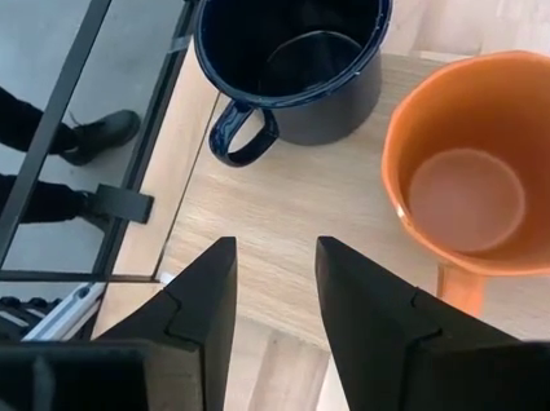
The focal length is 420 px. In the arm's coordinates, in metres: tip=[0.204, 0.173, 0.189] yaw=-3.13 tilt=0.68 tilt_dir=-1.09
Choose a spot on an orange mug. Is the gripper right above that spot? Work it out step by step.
Orange mug: pixel (511, 167)
Spot straight below the gripper: (350, 270)
Error right in the image ≈ 0.091 m
Error up in the image ≈ 0.054 m
Image right, in the arm's axes = (cos(yaw), sin(yaw)) = (cos(-3.13), sin(-3.13)) = (-1.000, -0.012)
Image up, in the arm's axes = (-sin(yaw), cos(yaw)) = (0.012, -1.000)
Move = error right × image right + error up × image up = 0.091 × (-1.000, -0.012) + 0.054 × (0.012, -1.000) = (-0.090, -0.055) m
Target = tip + move = (0.204, 0.173) + (-0.090, -0.055) = (0.114, 0.118) m
Length of the move = √((-0.090)² + (-0.055)²) = 0.105 m
Lined up (within 0.02 m)? 0.105 ≥ 0.02, so no
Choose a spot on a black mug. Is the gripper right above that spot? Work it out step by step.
Black mug: pixel (293, 35)
Spot straight below the gripper: (350, 270)
Error right in the image ≈ -0.026 m
Error up in the image ≈ 0.154 m
Image right, in the arm's axes = (cos(yaw), sin(yaw)) = (cos(-3.13), sin(-3.13)) = (-1.000, -0.012)
Image up, in the arm's axes = (-sin(yaw), cos(yaw)) = (0.012, -1.000)
Move = error right × image right + error up × image up = -0.026 × (-1.000, -0.012) + 0.154 × (0.012, -1.000) = (0.028, -0.154) m
Target = tip + move = (0.204, 0.173) + (0.028, -0.154) = (0.232, 0.019) m
Length of the move = √(0.028² + (-0.154)²) = 0.157 m
Lined up (within 0.02 m)? 0.157 ≥ 0.02, so no
